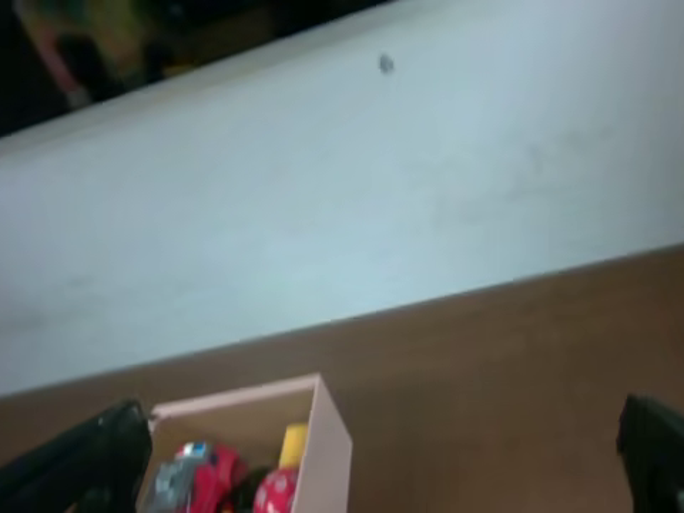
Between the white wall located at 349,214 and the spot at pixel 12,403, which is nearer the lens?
the white wall located at 349,214
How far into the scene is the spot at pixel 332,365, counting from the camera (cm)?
62 cm
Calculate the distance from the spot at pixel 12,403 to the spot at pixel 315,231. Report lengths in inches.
25 in
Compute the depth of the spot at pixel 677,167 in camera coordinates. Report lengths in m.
0.55 m
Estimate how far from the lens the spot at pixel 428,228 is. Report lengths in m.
0.64 m
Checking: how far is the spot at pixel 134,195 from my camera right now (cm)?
66 cm
